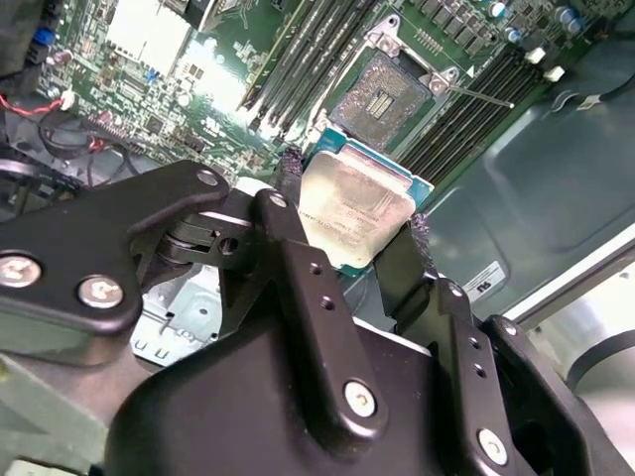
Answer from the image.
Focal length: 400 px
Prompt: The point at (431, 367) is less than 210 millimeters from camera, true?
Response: Yes

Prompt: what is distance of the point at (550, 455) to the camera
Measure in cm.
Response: 8.5 centimeters

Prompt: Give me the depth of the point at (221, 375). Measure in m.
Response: 0.062 meters

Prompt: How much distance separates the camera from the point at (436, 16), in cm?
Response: 25.2 centimeters

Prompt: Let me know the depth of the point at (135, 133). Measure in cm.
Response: 31.0 centimeters

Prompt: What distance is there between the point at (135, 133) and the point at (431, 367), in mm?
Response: 299 millimeters

